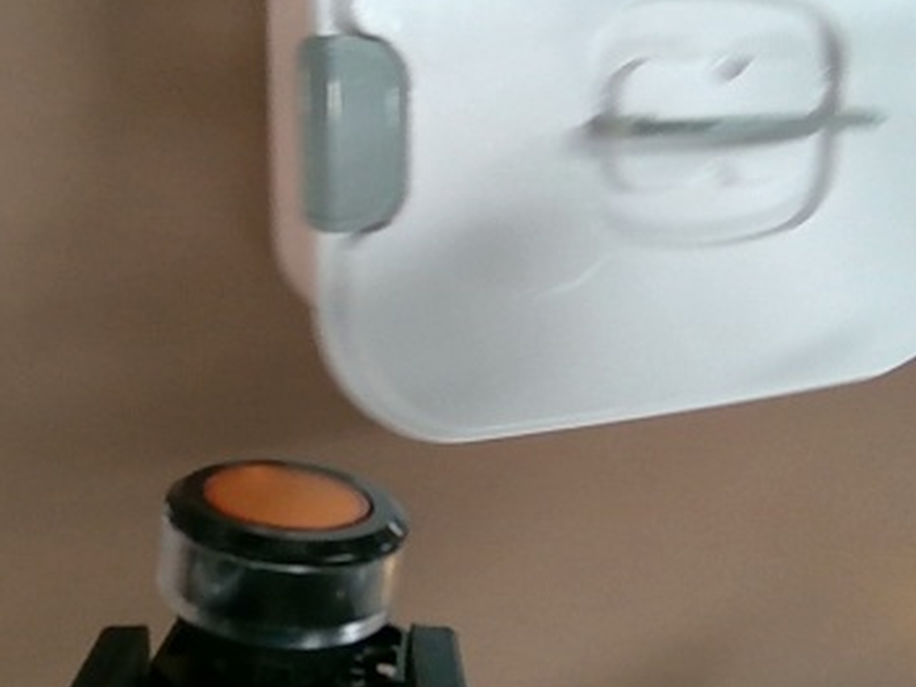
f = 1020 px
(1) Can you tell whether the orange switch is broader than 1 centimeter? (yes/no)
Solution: Yes.
